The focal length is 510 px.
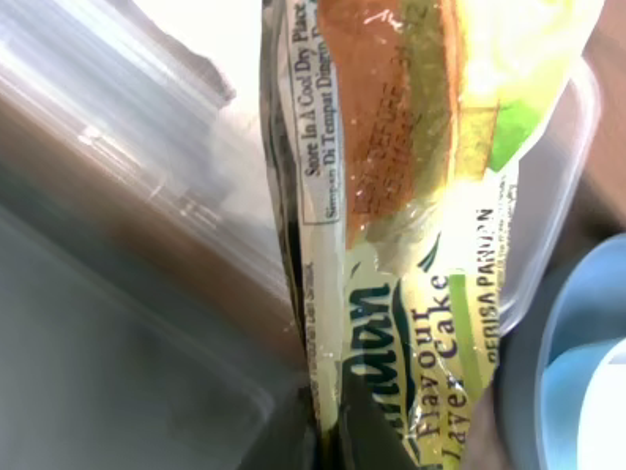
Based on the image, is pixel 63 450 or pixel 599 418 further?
pixel 599 418

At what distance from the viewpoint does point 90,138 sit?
0.217 meters

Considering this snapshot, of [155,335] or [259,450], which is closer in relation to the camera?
[259,450]

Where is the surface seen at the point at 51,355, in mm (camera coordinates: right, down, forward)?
(-102, 47, 201)

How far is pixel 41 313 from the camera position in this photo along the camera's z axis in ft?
0.662

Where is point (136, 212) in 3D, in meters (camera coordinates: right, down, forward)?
(-0.076, -0.010, 0.222)

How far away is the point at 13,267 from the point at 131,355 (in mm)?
58

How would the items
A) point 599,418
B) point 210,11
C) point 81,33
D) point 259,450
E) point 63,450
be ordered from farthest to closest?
point 599,418
point 210,11
point 81,33
point 63,450
point 259,450

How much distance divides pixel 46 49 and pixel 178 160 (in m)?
0.070

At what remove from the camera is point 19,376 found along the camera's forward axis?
0.196 metres

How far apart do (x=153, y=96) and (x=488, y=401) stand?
0.247m

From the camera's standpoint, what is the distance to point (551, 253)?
337 mm

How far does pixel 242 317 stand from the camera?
23.9 centimetres

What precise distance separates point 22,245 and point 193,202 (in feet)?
0.229

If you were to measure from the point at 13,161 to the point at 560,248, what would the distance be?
327 millimetres

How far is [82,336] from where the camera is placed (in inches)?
8.16

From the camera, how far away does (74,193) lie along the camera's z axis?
21.2 cm

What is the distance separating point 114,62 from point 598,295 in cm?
32.9

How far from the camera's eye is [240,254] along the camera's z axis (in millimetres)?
241

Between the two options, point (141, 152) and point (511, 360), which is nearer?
point (141, 152)

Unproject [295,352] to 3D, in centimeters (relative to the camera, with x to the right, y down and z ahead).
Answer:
(-0.8, 5.6, 24.9)

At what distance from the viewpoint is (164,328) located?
0.222 metres

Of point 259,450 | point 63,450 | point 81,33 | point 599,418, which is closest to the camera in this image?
point 259,450
